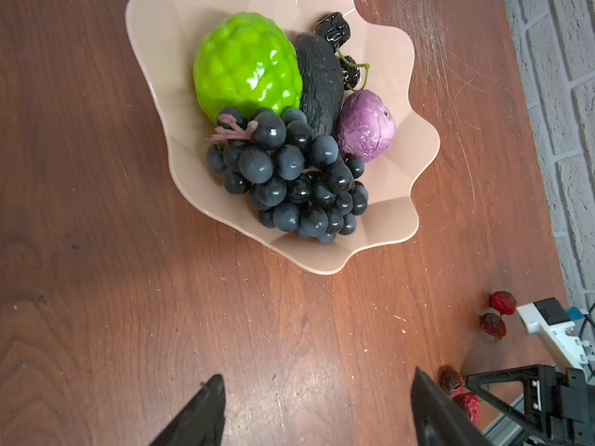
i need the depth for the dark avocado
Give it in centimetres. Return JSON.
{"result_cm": 21.2}
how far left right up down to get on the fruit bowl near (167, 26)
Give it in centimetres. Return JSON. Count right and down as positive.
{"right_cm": -9.6, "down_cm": -12.6}
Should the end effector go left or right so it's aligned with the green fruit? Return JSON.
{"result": "left"}
